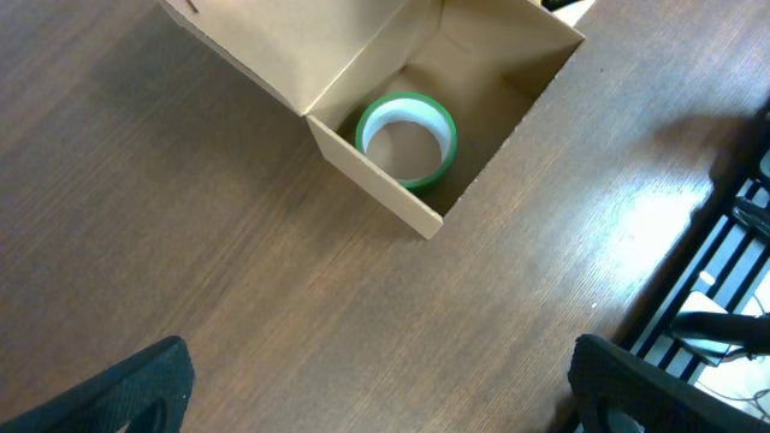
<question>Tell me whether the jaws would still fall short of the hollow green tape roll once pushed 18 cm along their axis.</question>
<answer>Yes.</answer>
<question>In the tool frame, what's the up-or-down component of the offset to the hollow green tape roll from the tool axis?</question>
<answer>Up 0.3 cm.</answer>
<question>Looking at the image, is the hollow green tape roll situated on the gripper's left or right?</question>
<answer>Right.</answer>
